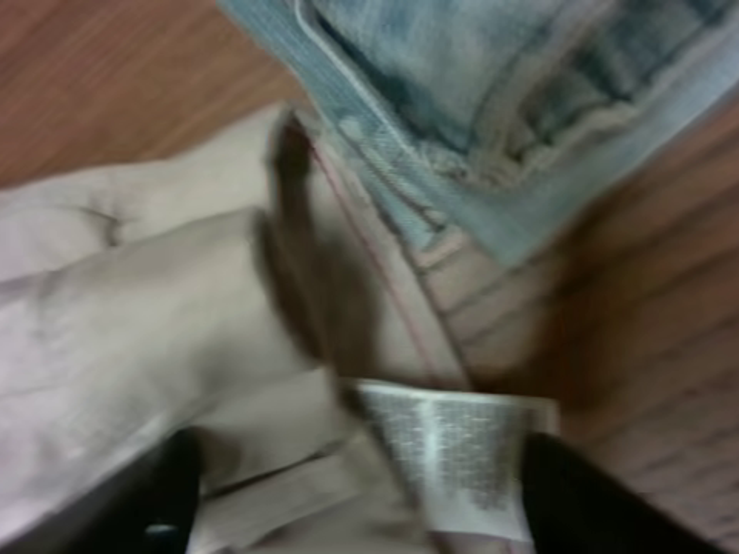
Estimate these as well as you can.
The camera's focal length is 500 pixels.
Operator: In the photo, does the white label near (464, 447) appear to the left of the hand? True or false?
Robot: false
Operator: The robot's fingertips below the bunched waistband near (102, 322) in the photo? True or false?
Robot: true
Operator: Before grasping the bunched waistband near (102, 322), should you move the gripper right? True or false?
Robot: false
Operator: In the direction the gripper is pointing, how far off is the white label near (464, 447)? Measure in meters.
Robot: approx. 0.012 m
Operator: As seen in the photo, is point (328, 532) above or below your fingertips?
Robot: below
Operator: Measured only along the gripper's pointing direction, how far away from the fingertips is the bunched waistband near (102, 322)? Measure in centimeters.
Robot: approx. 1.9 cm
